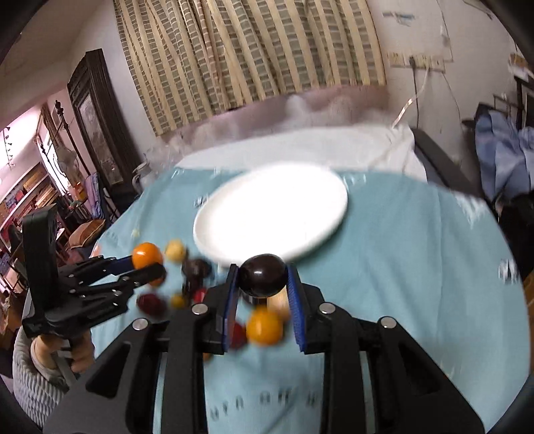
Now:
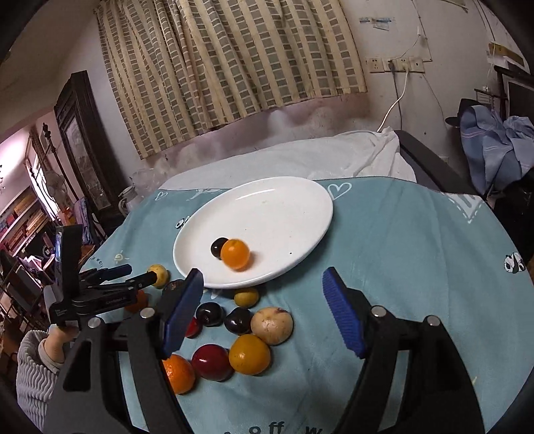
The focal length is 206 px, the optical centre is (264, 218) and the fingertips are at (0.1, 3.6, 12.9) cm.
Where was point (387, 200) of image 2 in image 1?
[398, 196]
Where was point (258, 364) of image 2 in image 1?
[271, 336]
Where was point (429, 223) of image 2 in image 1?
[433, 222]
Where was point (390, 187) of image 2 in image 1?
[402, 184]
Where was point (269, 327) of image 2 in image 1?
[283, 303]
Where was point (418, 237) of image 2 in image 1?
[422, 234]
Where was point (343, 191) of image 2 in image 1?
[358, 183]
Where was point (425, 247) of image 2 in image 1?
[426, 244]
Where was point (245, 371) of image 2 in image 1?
[259, 341]
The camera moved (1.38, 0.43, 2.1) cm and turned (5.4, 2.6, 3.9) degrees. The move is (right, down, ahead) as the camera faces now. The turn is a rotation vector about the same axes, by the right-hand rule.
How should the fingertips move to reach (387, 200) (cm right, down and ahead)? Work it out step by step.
Match in image 1: (398, 196)
Lens distortion: too large to triangulate
Depth by eye ≈ 24.9 cm
Right of the camera ≈ 17.2 cm
Down from the camera ≈ -2.5 cm
From the fingertips = (right, down, depth) − fingertips = (17.2, -2.5, 24.9) − (0.1, 3.6, 12.9) = (17.1, -6.1, 12.0) cm
Between the fingers? no
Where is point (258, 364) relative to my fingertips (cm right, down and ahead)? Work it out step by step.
Match in image 1: (271, 336)
Lens distortion: too large to triangulate
Depth by eye ≈ 14.1 cm
Right of the camera ≈ -0.5 cm
Down from the camera ≈ 12.3 cm
From the fingertips = (right, down, depth) − fingertips = (-0.5, 12.3, 14.1) − (0.1, 3.6, 12.9) = (-0.6, 8.7, 1.2) cm
Between the fingers? no
